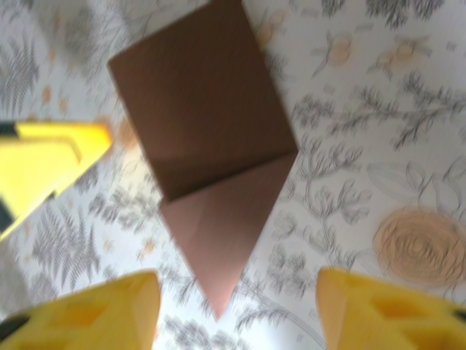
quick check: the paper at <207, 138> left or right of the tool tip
left

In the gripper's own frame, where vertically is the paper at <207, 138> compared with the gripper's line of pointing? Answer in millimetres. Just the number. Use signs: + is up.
18

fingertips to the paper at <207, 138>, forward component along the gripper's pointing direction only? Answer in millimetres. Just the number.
99

